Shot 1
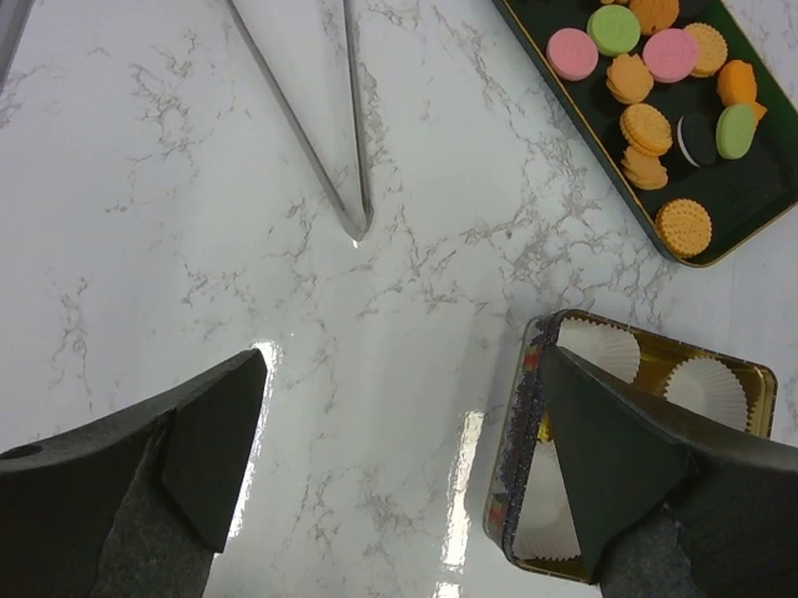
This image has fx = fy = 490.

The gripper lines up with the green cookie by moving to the right.
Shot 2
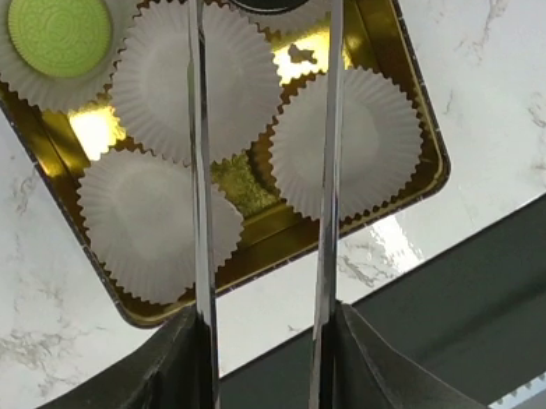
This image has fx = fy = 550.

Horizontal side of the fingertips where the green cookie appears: left
